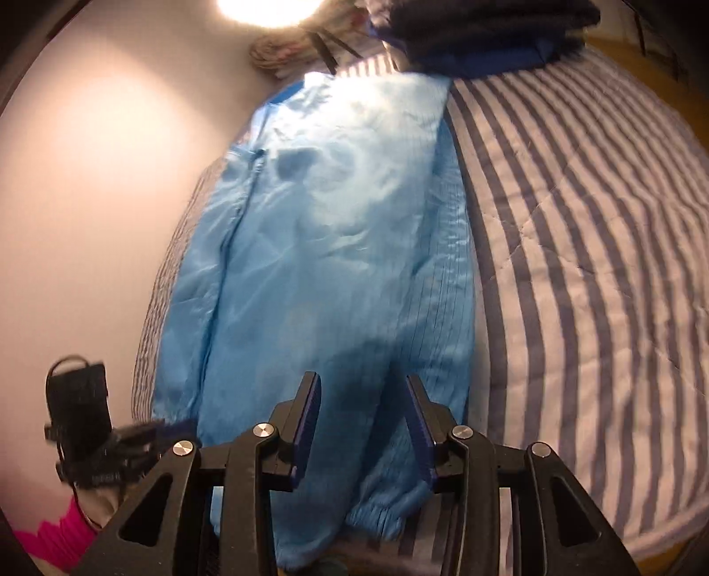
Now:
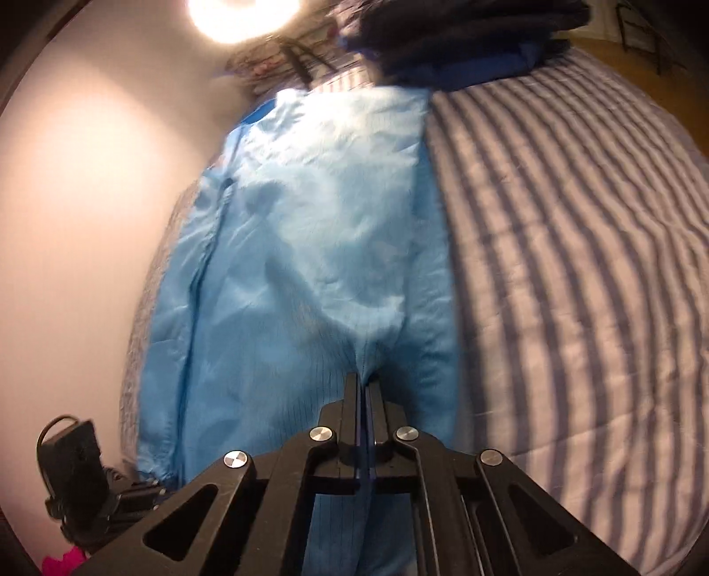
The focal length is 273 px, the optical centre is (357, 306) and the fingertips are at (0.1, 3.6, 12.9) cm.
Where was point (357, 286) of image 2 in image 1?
[381, 237]
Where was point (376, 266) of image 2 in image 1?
[400, 220]
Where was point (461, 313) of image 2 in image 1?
[477, 256]
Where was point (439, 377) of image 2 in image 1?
[459, 308]
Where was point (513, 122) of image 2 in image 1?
[526, 108]
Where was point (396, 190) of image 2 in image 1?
[419, 160]
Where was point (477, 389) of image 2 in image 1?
[492, 319]
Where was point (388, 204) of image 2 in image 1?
[411, 170]
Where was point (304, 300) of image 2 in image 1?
[331, 252]
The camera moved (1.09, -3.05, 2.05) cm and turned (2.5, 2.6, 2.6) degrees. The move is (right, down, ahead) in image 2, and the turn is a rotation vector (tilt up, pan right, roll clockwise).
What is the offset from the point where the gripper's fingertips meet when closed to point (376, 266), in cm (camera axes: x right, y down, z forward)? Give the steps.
In image 1: (400, 220)
Lens distortion: too large to triangulate
Estimated depth ≈ 16.4 cm
Right of the camera = (x - centre x) * depth / focal length = (376 - 357) * 16.4 / 273 = 1.1 cm
Down from the camera = (y - centre y) * depth / focal length = (266 - 306) * 16.4 / 273 = -2.4 cm
From the fingertips = (right, down, depth) - fingertips = (1.1, -2.4, 16.4) - (0.1, 3.6, 12.9) = (1.0, -6.0, 3.5) cm
Between the fingers? no
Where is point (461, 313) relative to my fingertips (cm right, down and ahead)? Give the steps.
In image 1: (477, 256)
Lens distortion: too large to triangulate
Estimated depth ≈ 14.0 cm
Right of the camera ≈ 5.6 cm
Down from the camera ≈ 0.4 cm
From the fingertips = (right, down, depth) - fingertips = (5.6, 0.4, 14.0) - (0.1, 3.6, 12.9) = (5.5, -3.2, 1.1) cm
Between the fingers? no
